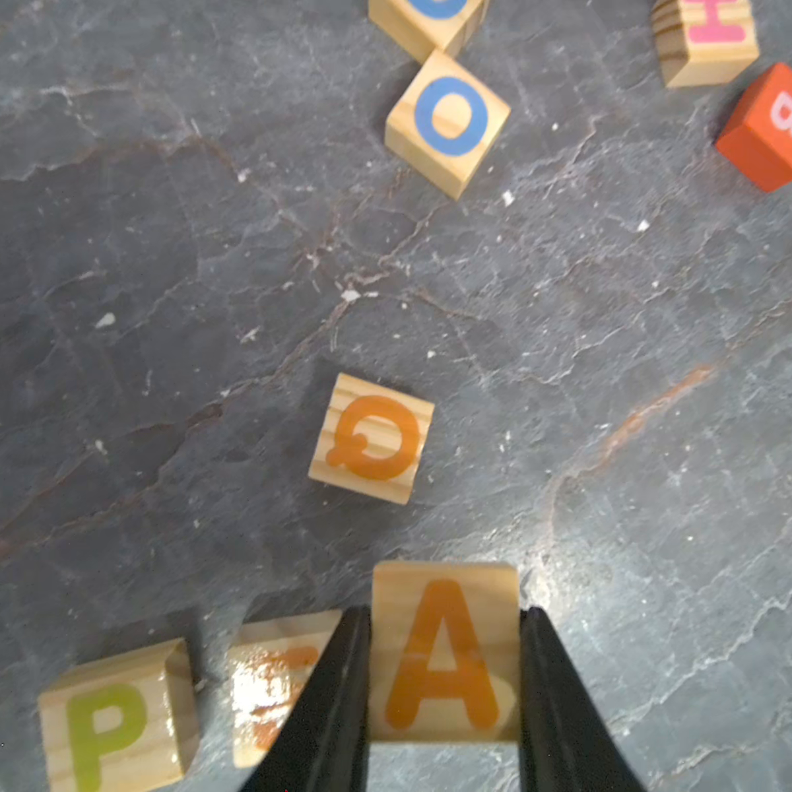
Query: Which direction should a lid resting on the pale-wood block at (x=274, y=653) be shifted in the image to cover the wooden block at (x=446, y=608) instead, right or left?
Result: right
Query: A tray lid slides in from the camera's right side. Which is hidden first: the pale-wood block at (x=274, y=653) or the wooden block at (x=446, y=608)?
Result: the wooden block
